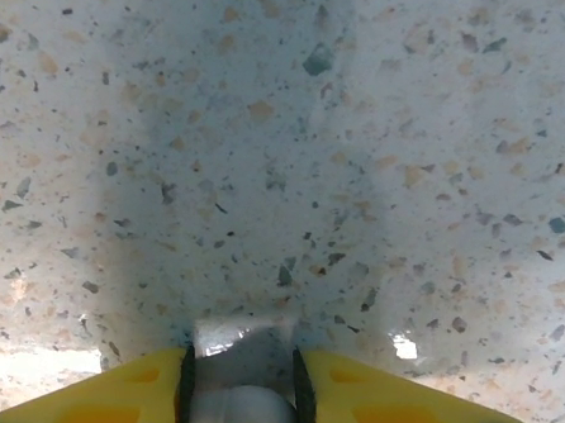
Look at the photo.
Along the viewing direction, how far away is the spot at pixel (213, 367)?

9.5cm.

how far between the spot at pixel (237, 31) and the spot at pixel (303, 174)

2.5cm.

Estimate depth: the spot at pixel (319, 281).

9.0cm.

For this image, determine the depth of the spot at pixel (361, 291).

9.1cm.

6cm: is the spot at pixel (246, 69) farther than that from the camera? (yes/no)

Yes.

How far is it from the spot at pixel (213, 367) over to the spot at pixel (423, 24)?

7.0cm.

What's the distance from my viewpoint to the spot at pixel (303, 174)?

8.2cm.

